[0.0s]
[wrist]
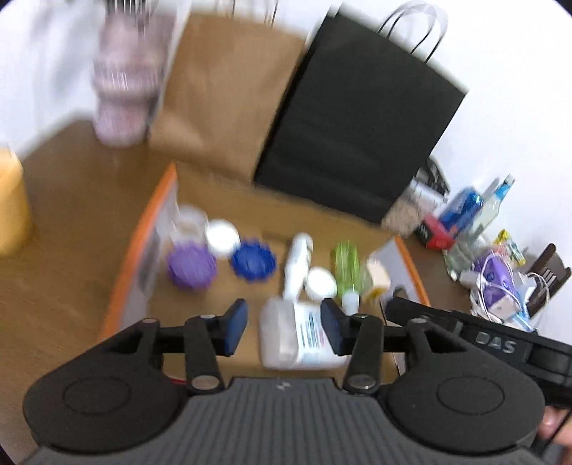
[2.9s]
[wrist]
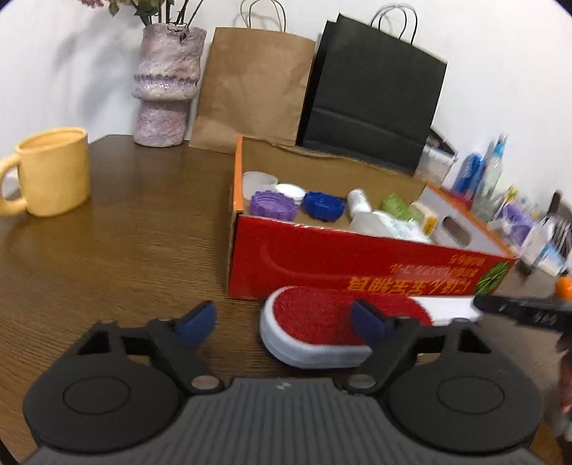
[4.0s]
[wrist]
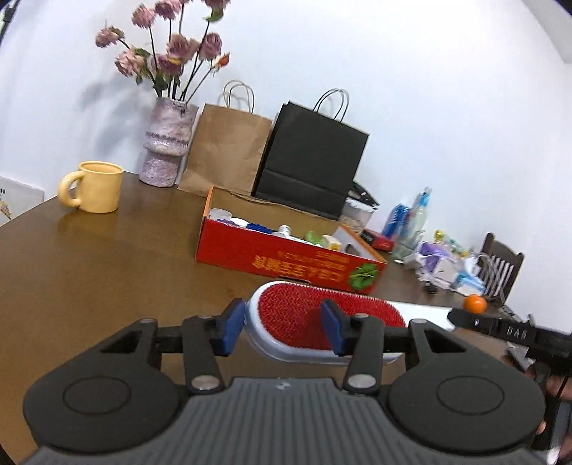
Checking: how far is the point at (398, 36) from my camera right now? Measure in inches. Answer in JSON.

{"answer_in": 26.6}

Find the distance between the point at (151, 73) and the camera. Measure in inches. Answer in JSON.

{"answer_in": 20.5}

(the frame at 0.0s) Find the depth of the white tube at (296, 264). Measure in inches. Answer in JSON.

{"answer_in": 12.6}

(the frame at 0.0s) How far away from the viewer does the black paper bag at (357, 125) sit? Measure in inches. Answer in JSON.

{"answer_in": 14.9}

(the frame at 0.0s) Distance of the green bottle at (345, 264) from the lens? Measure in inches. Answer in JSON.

{"answer_in": 14.2}

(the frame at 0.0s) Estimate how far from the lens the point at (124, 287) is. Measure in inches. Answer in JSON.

{"answer_in": 6.6}

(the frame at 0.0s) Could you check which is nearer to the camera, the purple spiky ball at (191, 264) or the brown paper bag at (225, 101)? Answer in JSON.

{"answer": "purple spiky ball"}

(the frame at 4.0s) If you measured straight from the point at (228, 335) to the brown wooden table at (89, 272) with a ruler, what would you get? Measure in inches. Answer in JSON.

{"answer_in": 10.5}

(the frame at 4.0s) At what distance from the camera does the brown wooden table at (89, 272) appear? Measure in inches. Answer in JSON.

{"answer_in": 10.2}

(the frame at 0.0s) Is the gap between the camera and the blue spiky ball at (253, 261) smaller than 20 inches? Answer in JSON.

{"answer": true}

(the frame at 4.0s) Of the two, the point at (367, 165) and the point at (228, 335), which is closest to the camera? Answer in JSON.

{"answer": "point at (228, 335)"}

